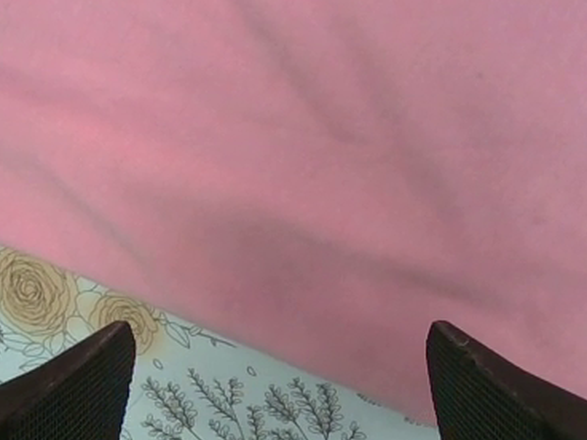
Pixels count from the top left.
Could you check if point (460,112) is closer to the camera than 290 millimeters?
Yes.

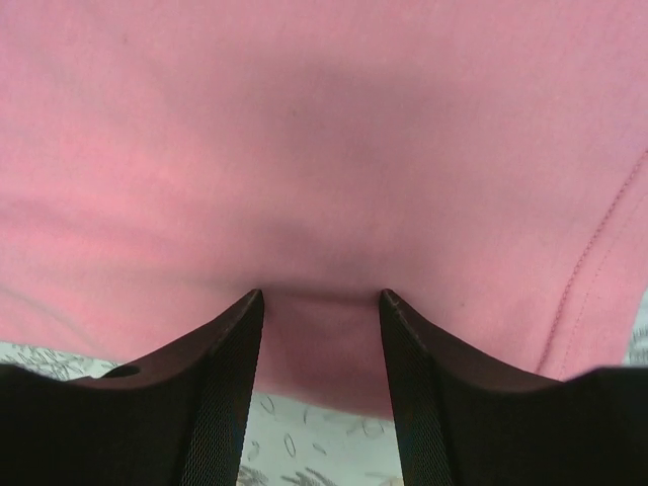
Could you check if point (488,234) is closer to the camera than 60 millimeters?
No.

